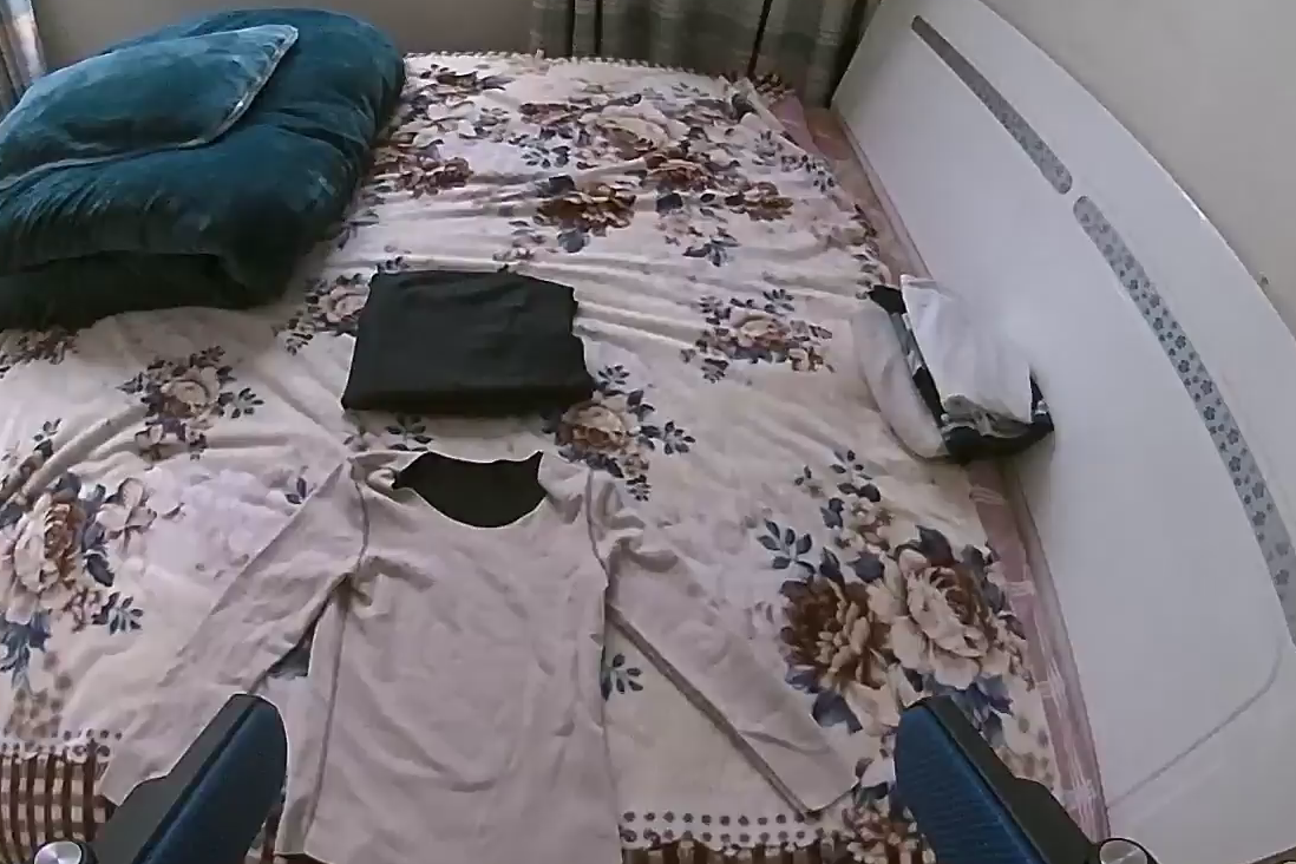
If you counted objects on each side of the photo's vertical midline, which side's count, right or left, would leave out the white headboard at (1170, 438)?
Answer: left
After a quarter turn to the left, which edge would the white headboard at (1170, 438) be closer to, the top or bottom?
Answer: top
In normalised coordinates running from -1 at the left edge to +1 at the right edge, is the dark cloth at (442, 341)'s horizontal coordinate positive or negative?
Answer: negative
